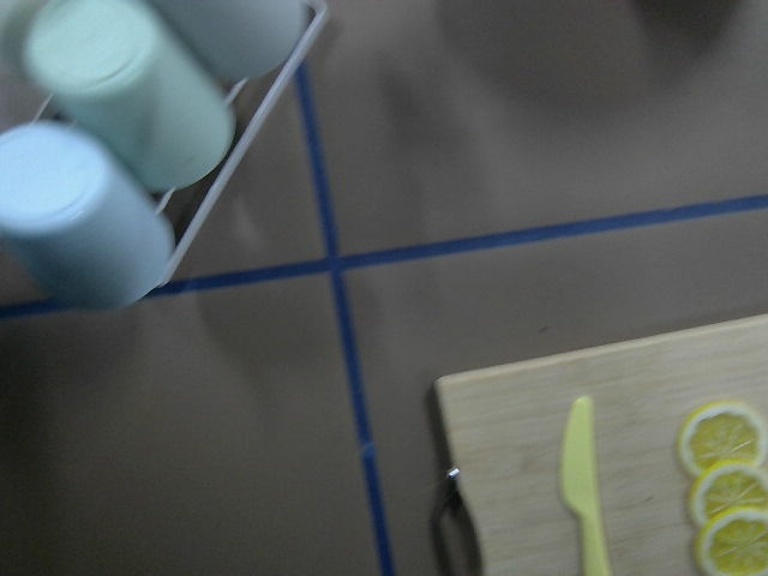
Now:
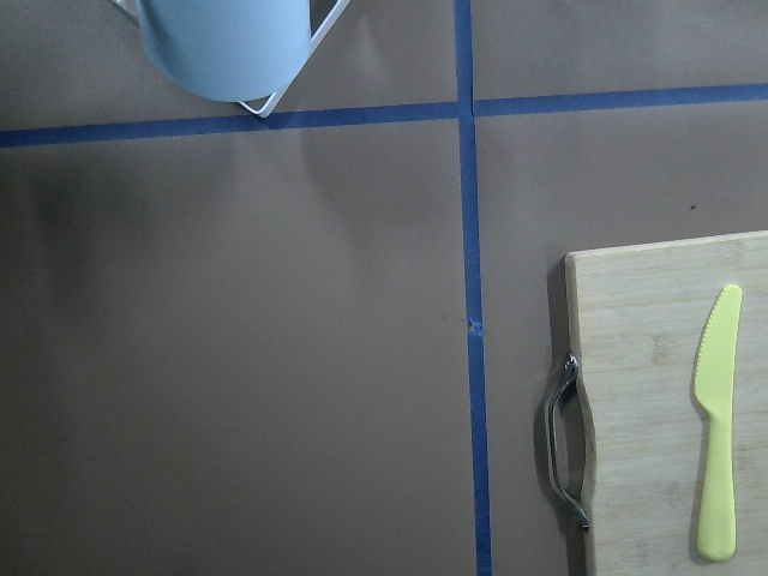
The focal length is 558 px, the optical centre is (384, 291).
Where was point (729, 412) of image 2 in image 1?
[596, 510]
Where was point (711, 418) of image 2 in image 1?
[581, 516]
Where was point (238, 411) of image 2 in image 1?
[165, 543]
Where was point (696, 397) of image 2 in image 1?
[565, 499]
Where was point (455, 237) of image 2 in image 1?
[339, 373]
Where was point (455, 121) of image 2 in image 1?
[328, 275]
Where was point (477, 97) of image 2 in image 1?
[343, 253]
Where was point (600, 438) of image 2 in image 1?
[484, 542]
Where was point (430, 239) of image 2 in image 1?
[317, 377]
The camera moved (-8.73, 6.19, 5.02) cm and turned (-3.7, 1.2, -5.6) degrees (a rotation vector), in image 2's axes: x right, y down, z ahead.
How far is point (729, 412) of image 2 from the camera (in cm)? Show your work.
In image 1: (596, 510)
Lens distortion: small
Corrected for the turn = (596, 510) rotated by (3.7, -1.2, 5.6) degrees = (558, 486)
Disparity in x = 558 - 729 = -171 px
Pixels from centre = 558 - 384 = 174 px
Depth = (focal length * move right - pixels from centre * move ahead) / disparity = (558 * (-8.73) - 174 * 5.02) / (-171) = (-4871.34 - 873.48) / (-171) = -5744.82 / (-171) = 33.6 cm
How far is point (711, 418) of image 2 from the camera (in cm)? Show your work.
In image 1: (581, 516)
Lens distortion: small
Corrected for the turn = (581, 516) rotated by (3.7, -1.2, 5.6) degrees = (543, 491)
Disparity in x = 543 - 711 = -168 px
Pixels from centre = 543 - 384 = 159 px
Depth = (focal length * move right - pixels from centre * move ahead) / disparity = (558 * (-8.73) - 159 * 5.02) / (-168) = (-4871.34 - 798.18) / (-168) = -5669.52 / (-168) = 33.7 cm
